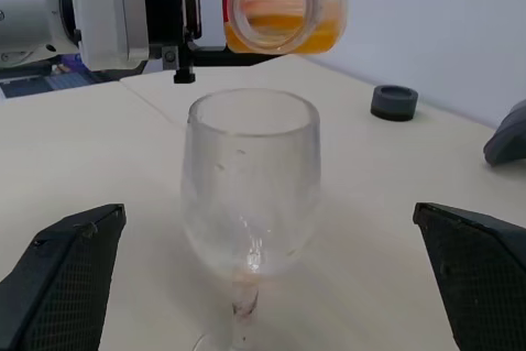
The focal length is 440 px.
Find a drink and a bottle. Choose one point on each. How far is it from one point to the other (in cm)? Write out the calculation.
Drink: pixel (291, 35), depth: about 18.9 cm
Bottle: pixel (284, 4), depth: about 18.6 cm
Offset across the image: about 1.3 cm
Depth offset = 18.9 - 18.6 = 0.3 cm
Total distance = sqrt(offset across the image^2 + depth offset^2) = sqrt(1.3^2 + 0.3^2) = 1.3 cm
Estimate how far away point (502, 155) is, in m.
0.468
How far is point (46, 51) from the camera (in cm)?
24.9
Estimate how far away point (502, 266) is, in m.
0.071
